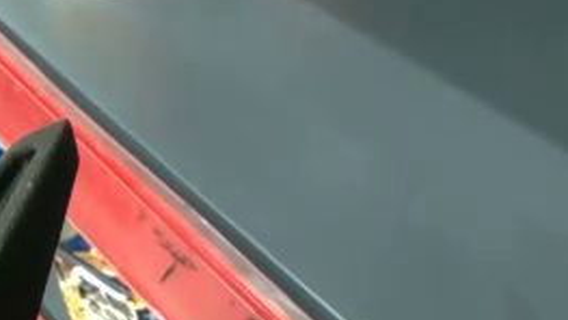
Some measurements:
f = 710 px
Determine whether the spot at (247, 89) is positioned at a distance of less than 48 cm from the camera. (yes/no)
Yes.
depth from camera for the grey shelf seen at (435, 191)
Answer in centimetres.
Roughly 27.4 cm from the viewpoint.
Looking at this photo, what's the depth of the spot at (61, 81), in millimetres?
Roughly 329 mm.
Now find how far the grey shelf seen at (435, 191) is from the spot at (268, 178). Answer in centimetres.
About 6.7 cm apart.
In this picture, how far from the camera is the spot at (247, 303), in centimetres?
Around 24.2 cm.
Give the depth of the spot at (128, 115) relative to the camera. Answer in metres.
0.309 m, roughly.
